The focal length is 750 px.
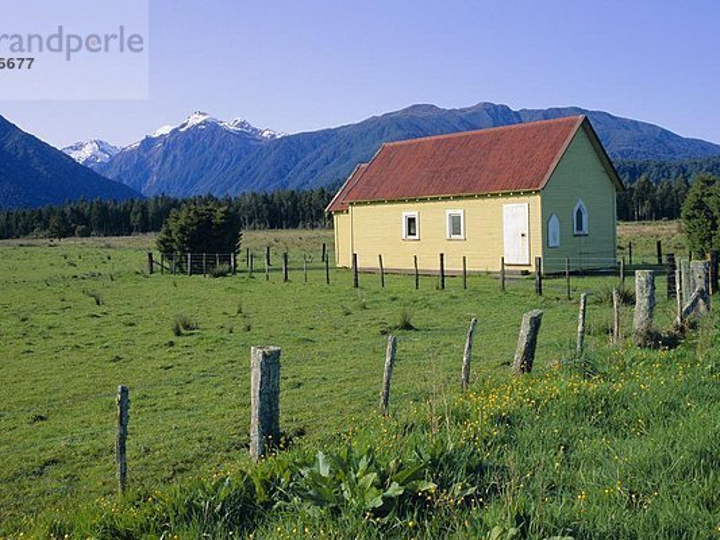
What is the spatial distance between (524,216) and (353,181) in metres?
12.5

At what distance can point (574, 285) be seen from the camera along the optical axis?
27.0 metres

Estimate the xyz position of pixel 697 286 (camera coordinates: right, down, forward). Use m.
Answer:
(5.96, 0.30, 13.36)

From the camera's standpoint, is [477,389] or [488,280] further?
[488,280]

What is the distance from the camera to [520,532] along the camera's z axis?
4686 mm

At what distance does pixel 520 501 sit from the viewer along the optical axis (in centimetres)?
503

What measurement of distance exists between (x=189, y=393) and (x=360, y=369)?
3046 millimetres

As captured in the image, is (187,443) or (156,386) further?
(156,386)

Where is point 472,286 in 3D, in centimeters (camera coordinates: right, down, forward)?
(408, 62, 2745)

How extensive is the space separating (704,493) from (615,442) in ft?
4.19

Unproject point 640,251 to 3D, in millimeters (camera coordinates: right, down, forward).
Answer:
(18070, -1174, 48592)

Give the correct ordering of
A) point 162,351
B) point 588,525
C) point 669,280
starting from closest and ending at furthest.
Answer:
point 588,525, point 162,351, point 669,280

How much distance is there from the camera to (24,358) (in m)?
16.0

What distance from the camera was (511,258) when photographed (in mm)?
31886

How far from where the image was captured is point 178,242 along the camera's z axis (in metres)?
40.8

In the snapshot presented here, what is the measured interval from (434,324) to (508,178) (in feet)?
49.4

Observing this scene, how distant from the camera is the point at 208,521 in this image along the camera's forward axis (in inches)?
206

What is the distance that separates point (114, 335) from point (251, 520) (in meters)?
14.5

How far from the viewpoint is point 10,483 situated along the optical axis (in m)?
8.27

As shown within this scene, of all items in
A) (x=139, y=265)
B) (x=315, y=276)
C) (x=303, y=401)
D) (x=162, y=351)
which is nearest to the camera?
(x=303, y=401)

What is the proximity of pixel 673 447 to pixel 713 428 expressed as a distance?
548mm

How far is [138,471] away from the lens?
8.35 meters

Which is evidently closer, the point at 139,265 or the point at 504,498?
the point at 504,498
